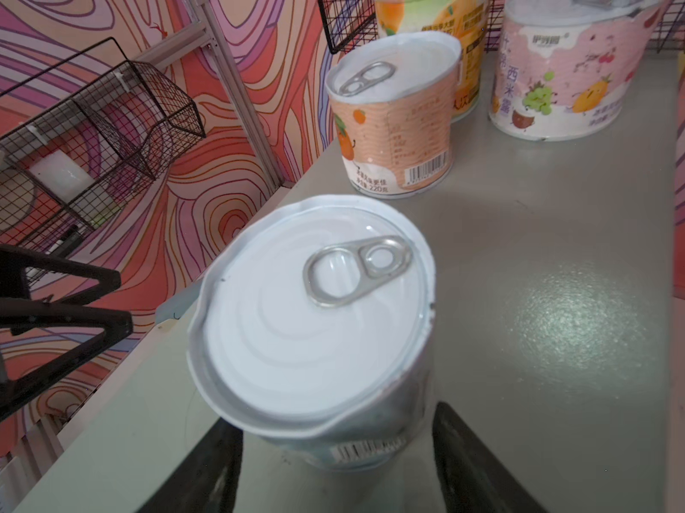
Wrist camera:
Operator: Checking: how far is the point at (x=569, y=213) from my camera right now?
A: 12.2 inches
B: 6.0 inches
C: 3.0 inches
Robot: B
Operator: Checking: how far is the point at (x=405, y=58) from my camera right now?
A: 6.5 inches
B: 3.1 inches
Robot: A
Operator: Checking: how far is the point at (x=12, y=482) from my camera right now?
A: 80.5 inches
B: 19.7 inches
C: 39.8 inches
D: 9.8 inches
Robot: B
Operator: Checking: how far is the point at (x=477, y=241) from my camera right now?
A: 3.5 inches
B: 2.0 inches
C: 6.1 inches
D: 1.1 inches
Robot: C
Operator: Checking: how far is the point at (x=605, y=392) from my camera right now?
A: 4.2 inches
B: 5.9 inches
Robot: A
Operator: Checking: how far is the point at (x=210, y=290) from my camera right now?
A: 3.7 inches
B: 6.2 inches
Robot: A
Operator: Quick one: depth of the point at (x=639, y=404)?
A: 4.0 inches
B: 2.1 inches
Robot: A
